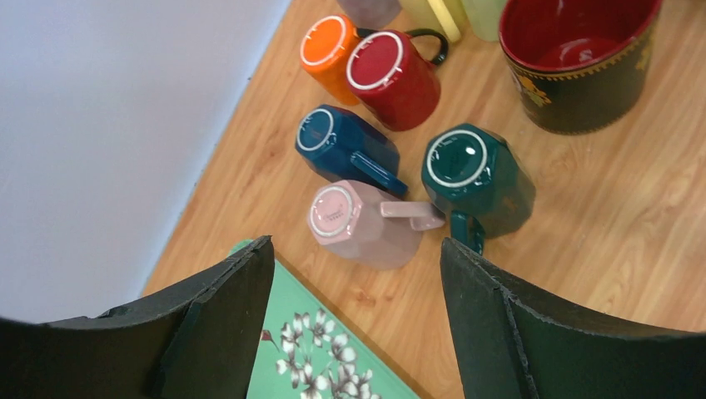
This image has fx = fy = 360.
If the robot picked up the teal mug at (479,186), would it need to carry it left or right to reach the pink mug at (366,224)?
Left
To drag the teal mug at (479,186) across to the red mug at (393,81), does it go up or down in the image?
Up
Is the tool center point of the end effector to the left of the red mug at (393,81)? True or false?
True
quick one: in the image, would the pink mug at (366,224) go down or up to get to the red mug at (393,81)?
Up
